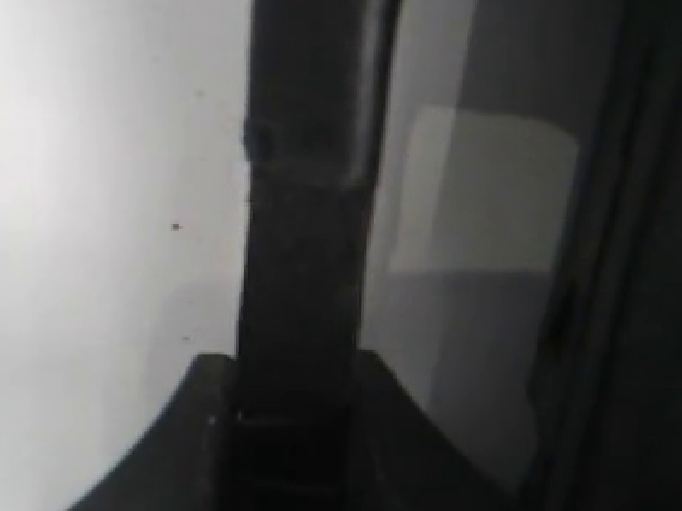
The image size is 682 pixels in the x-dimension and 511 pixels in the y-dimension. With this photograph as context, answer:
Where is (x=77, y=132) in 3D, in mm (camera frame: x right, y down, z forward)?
(-44, -21, 138)

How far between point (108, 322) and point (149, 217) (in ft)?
0.074

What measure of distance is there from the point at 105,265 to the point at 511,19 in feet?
0.264

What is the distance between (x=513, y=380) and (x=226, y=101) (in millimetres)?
68

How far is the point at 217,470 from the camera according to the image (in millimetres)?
85

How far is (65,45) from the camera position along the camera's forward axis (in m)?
0.131

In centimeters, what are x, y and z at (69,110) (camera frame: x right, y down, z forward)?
(-4.5, -2.4, 13.6)

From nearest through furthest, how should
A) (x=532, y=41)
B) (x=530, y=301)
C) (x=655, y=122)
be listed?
(x=655, y=122) < (x=532, y=41) < (x=530, y=301)

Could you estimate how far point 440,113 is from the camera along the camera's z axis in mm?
129

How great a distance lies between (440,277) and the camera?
14.2cm

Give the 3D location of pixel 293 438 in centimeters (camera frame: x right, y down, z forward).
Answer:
(-0.6, 2.2, 10.4)

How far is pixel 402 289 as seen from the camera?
0.143 metres

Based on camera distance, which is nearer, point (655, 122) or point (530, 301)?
point (655, 122)

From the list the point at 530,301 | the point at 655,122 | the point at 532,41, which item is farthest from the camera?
the point at 530,301

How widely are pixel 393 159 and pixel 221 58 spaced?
0.031 m

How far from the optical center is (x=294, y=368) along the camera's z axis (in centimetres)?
10.2

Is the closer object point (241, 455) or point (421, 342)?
point (241, 455)

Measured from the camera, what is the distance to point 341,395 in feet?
0.344

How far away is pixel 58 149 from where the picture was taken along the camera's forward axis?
0.140 meters

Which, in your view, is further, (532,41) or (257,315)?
(532,41)

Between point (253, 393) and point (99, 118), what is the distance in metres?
0.060

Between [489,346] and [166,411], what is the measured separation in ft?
0.218

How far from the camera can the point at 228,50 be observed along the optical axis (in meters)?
0.129
